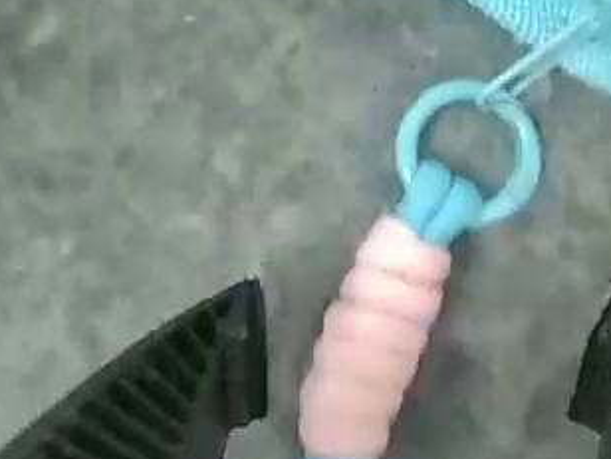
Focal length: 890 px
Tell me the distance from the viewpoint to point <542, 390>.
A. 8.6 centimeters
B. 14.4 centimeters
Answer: B.
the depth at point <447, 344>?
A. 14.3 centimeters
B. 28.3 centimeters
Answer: A.
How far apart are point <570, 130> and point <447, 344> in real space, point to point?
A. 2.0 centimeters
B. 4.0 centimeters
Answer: B.
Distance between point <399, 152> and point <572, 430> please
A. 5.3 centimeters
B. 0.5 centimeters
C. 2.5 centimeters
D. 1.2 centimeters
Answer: A.
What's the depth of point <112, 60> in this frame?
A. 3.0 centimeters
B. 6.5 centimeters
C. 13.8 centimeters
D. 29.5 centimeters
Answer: C.
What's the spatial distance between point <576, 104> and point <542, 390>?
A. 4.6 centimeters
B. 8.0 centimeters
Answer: A.
